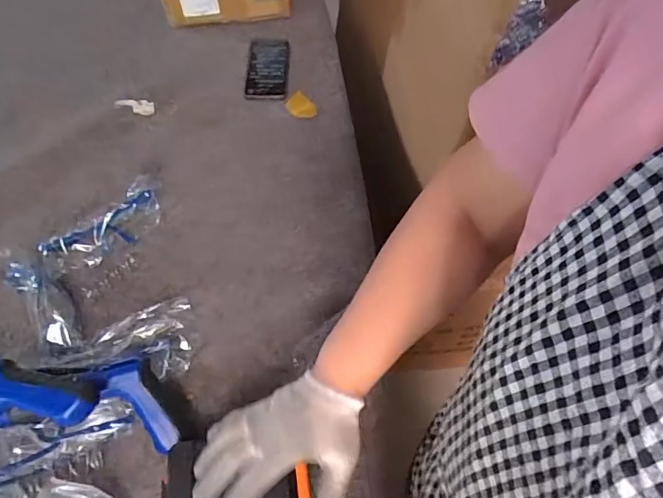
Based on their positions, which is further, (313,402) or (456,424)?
(313,402)

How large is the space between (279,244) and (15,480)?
0.395 metres

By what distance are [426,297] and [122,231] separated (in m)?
0.484

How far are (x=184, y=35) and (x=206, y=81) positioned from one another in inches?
3.75

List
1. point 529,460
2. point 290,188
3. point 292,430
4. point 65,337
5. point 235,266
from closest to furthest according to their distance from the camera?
point 529,460
point 292,430
point 65,337
point 235,266
point 290,188

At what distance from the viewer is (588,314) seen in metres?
0.210

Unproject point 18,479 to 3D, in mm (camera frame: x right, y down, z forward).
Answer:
(-319, 235, 496)

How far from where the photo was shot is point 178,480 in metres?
0.462

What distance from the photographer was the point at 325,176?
0.766m

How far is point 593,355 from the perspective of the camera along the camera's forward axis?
8.10 inches

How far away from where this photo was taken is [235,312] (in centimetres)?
62.2

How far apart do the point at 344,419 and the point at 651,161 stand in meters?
0.329

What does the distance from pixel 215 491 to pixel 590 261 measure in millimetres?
363

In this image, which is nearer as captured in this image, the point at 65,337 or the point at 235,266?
the point at 65,337

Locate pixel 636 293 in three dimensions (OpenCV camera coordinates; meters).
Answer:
(0.124, 0.018, 0.195)

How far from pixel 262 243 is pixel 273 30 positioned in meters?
0.535

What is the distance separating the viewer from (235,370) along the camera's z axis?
57.3 centimetres

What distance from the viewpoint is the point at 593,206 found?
0.224 metres

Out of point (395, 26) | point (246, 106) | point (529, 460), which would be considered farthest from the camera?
point (395, 26)

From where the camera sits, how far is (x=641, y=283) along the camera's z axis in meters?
0.193

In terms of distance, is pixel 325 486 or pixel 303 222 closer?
pixel 325 486

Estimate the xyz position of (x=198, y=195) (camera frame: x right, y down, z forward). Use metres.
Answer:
(-0.210, -0.084, 0.763)

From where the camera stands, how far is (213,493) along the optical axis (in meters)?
0.422
